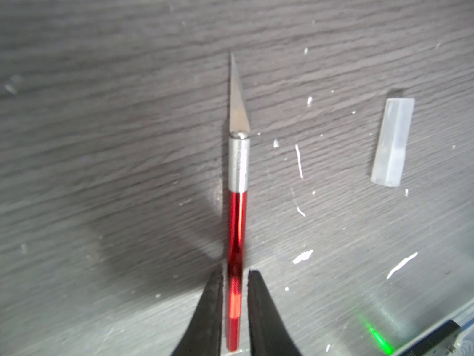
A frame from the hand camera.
Which way should you move, and how far in each direction, so you point directly at the red knife at (235, 222), in centimetres? Number only. Positive means right and down.
Answer: (0.2, -3.4)
